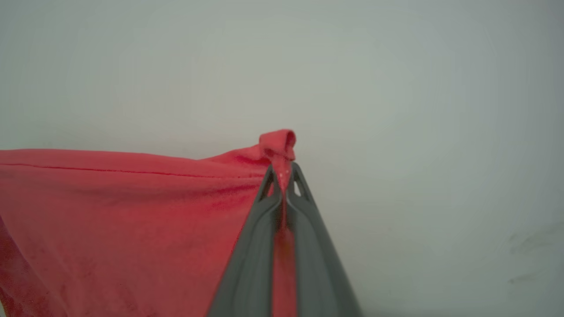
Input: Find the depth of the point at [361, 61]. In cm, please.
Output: 24.0
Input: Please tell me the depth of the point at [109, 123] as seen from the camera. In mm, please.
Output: 292
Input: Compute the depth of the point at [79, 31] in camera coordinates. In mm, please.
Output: 255
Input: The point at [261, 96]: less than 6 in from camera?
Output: No
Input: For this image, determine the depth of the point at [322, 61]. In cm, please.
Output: 24.3
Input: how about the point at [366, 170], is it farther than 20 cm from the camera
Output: Yes
